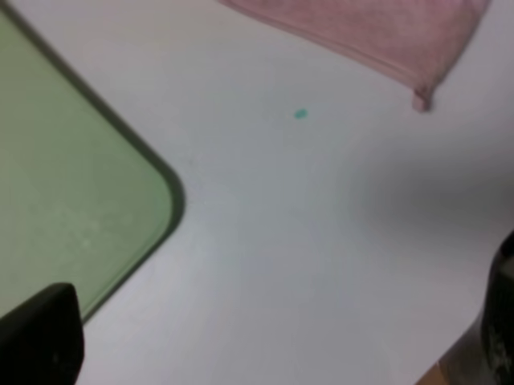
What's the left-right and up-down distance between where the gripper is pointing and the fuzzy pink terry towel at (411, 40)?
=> Move the gripper 3.8 in to the right and 1.7 in up.
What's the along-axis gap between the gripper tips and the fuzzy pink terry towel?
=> Still 9.3 in.
